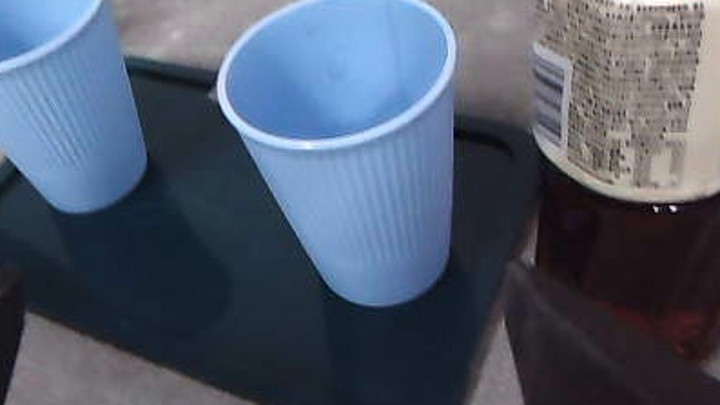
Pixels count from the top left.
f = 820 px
What's the approach distance from the fingertips to the blue cup at (334, 89)?

0.207 metres from the fingertips.

Camera view: the tray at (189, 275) left or right of the gripper?

left

Determine the left-right offset of the label at (657, 66) from the fingertips.

Roughly 0.093 metres right for the label at (657, 66).

From the wrist camera, does the blue cup at (334, 89) show up left or right of the gripper?

The blue cup at (334, 89)? right.

